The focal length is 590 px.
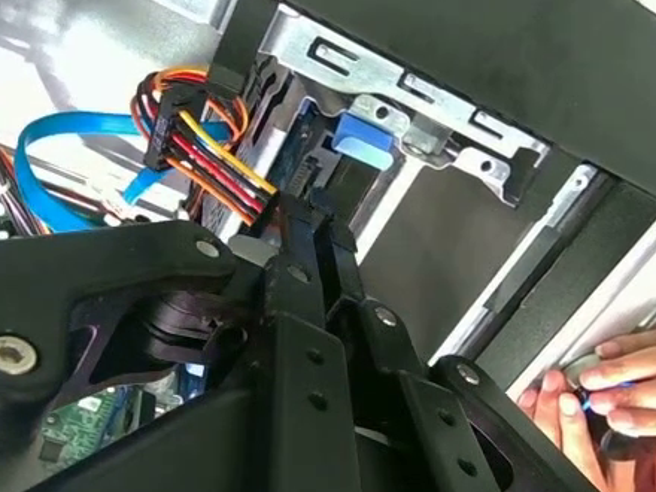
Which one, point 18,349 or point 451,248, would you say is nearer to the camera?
point 18,349

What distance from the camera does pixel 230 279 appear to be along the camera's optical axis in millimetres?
112

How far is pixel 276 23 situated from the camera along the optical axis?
140mm

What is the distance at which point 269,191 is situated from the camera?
15.8 cm

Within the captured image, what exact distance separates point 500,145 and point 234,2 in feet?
0.257

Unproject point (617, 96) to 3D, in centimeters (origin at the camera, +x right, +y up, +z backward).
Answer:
(7.2, 3.7, -15.8)

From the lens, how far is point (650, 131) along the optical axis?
0.537 ft

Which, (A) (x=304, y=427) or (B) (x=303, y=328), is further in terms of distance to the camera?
(B) (x=303, y=328)

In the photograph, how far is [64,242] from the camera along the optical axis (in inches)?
3.45

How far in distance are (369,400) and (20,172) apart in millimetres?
111

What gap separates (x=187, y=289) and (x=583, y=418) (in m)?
0.404

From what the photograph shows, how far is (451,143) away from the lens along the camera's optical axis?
0.175 meters

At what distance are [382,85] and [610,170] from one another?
0.067 m

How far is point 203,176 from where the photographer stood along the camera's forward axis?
0.537 feet

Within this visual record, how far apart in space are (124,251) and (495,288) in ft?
0.417

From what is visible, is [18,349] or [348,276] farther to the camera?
[348,276]

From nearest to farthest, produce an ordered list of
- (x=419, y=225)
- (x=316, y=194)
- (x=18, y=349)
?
(x=18, y=349) < (x=316, y=194) < (x=419, y=225)

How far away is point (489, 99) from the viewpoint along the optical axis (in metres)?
0.153

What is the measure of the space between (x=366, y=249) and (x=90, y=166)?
19.9cm

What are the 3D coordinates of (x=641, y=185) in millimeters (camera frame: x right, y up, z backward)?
(85, 16, -171)

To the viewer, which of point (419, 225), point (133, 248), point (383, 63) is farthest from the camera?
point (419, 225)

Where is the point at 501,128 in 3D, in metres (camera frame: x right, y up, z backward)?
(0.045, 0.031, -0.162)

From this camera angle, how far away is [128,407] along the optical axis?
1.139ft
